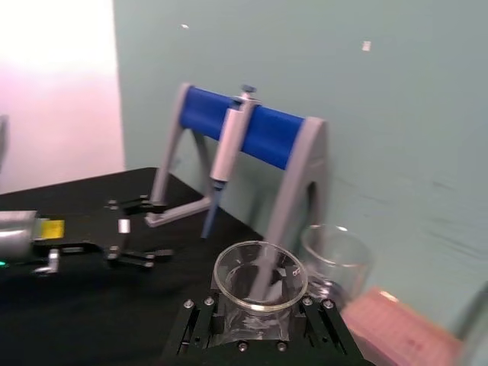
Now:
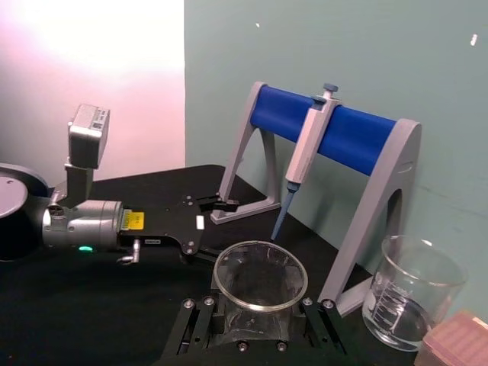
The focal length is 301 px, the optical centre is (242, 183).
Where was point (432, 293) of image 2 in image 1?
[344, 273]
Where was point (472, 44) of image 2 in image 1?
[365, 49]
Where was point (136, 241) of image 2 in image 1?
[54, 250]
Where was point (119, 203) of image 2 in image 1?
[34, 212]
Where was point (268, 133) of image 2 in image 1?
[198, 134]
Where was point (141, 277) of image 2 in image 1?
[68, 288]
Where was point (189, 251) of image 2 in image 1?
[111, 256]
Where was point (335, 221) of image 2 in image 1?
[268, 216]
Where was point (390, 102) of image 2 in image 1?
[305, 101]
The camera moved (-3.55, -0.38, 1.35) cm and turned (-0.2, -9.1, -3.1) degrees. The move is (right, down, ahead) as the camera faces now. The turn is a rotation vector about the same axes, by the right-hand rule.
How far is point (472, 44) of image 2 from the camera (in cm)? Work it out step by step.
Same point in image 1: (365, 49)
Lens distortion: small
Without the rotation = (365, 49) rotated by (0.2, 9.1, 3.1) degrees = (433, 45)
Shift in x = 433 - 472 = -39 px
Pixels from centre = 433 - 242 = 191 px
Depth = (focal length * move right - pixels from centre * move ahead) / shift = (301 * (-3.55) - 191 * 1.35) / (-39) = (-1068.55 - 257.85) / (-39) = -1326.4 / (-39) = 34.0 cm
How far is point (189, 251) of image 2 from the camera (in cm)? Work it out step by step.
Same point in image 1: (111, 256)
Lens distortion: small
Without the rotation = (111, 256) rotated by (0.2, 9.1, 3.1) degrees = (161, 245)
Shift in x = 161 - 189 = -28 px
Pixels from centre = 161 - 242 = -81 px
Depth = (focal length * move right - pixels from centre * move ahead) / shift = (301 * (-3.55) - (-81) * 1.35) / (-28) = (-1068.55 - (-109.35)) / (-28) = -959.2 / (-28) = 34.3 cm
